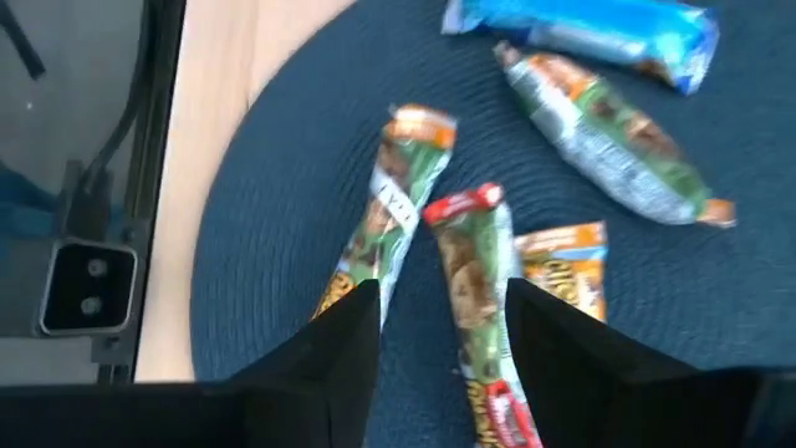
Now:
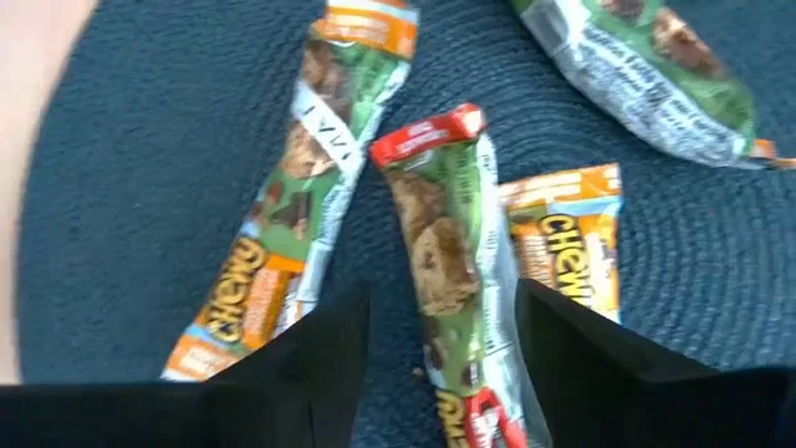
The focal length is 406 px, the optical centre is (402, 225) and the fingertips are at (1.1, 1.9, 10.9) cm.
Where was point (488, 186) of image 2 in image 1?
[503, 239]
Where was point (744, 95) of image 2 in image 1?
[693, 174]
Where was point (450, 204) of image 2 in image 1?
[477, 252]
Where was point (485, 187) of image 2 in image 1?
[501, 240]
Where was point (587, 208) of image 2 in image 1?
[579, 254]
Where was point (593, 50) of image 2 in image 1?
[583, 140]
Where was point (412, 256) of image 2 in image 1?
[450, 287]
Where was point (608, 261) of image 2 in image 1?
[594, 293]
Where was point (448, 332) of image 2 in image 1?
[475, 339]
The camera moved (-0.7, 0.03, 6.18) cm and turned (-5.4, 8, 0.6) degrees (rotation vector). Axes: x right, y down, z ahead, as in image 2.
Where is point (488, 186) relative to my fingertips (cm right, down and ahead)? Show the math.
Match in image 1: (503, 239)
Lens distortion: small
With the camera's turn undone = (503, 239) rotated by (5.4, -8, -0.6) degrees = (444, 200)
Disparity in x = 444 - 488 = -44 px
Pixels from centre = 444 - 402 = 42 px
Depth = (focal length × move right - pixels from centre × move ahead) / disparity = (406 × (-0.7) - 42 × 6.18) / (-44) = (-284.2 - 259.56) / (-44) = -543.76 / (-44) = 12.4 cm
Right of the camera = (x - centre x) × depth / focal length = (488 - 402) × 12.4 / 406 = 2.6 cm
Down from the camera = (y - centre y) × depth / focal length = (186 - 225) × 12.4 / 406 = -1.2 cm
From the fingertips = (right, down, depth) - fingertips = (2.6, -1.2, 12.4) - (1.1, 1.9, 10.9) = (1.5, -3.1, 1.5) cm
Between the fingers? no
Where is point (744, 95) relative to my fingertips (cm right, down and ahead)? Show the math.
Match in image 1: (693, 174)
Lens distortion: small
With the camera's turn undone = (693, 174) rotated by (5.4, -8, -0.6) degrees = (618, 138)
Disparity in x = 618 - 744 = -126 px
Pixels from centre = 618 - 402 = 216 px
Depth = (focal length × move right - pixels from centre × move ahead) / disparity = (406 × (-0.7) - 216 × 6.18) / (-126) = (-284.2 - 1334.88) / (-126) = -1619.08 / (-126) = 12.8 cm
Right of the camera ≈ 10.9 cm
Down from the camera ≈ -4.2 cm
From the fingertips = (right, down, depth) - fingertips = (10.9, -4.2, 12.8) - (1.1, 1.9, 10.9) = (9.8, -6.1, 1.9) cm
Between the fingers? no
